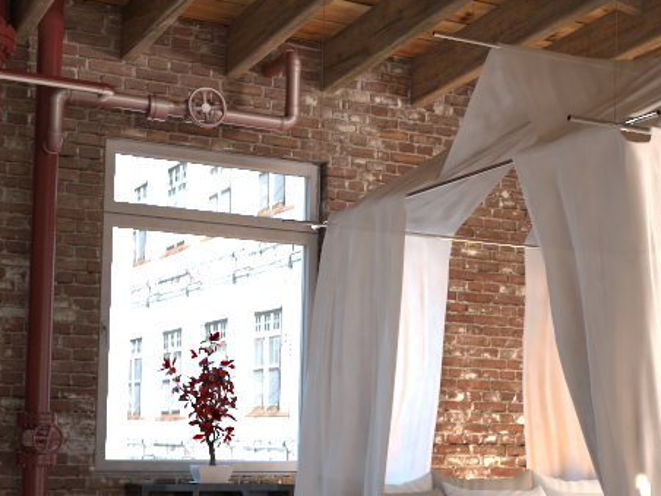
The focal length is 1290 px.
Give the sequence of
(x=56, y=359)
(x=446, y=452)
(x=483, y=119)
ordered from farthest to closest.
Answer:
(x=446, y=452)
(x=56, y=359)
(x=483, y=119)

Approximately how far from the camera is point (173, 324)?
7.12 metres

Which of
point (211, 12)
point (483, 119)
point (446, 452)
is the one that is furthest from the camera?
point (446, 452)

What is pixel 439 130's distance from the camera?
7.89 meters

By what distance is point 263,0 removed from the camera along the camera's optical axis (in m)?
6.89

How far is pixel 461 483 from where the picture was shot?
616 centimetres

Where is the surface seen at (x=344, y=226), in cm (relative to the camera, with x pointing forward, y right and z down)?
(584, 6, -10)

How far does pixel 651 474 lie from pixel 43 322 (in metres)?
3.53

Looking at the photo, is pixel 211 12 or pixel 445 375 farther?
pixel 445 375

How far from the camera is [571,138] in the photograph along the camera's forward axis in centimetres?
431

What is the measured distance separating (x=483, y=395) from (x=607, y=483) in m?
3.78

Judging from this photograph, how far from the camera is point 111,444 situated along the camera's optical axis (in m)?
6.89

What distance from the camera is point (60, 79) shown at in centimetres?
635

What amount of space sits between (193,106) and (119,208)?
0.74 m

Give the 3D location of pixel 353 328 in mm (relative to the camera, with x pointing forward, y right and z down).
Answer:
(5601, 100, 350)

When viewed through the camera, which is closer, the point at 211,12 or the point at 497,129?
the point at 497,129

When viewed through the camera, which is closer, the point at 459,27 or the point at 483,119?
the point at 483,119

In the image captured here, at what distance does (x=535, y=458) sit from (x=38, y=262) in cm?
268

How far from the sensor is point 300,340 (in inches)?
293

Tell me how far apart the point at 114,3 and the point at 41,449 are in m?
2.39

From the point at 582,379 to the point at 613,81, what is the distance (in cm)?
132

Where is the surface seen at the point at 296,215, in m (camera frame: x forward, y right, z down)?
(7.52, -0.20, -0.18)

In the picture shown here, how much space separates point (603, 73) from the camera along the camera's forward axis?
16.6 ft
